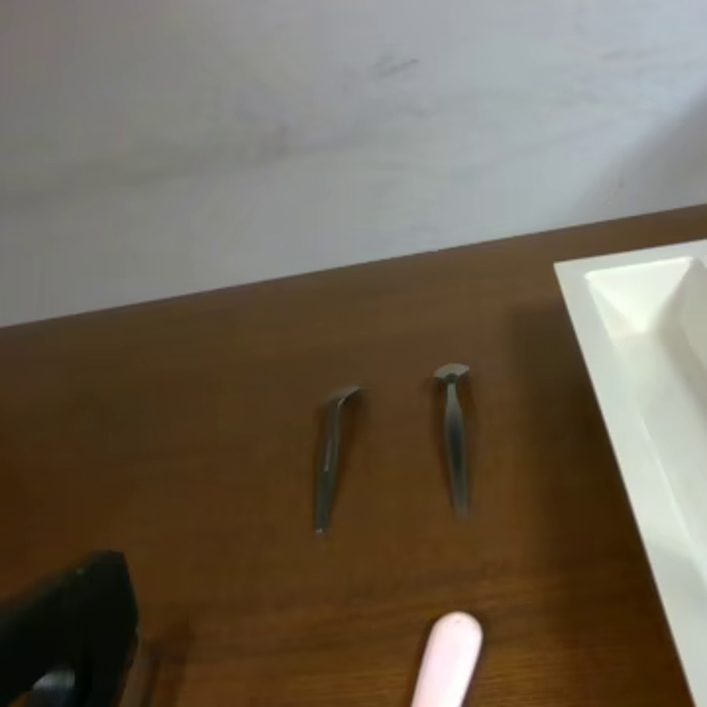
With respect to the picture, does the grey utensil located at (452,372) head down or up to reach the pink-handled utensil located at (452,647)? down
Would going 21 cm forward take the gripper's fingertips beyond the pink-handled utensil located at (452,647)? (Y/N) Y
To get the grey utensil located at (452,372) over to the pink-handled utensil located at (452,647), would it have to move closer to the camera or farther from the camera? closer
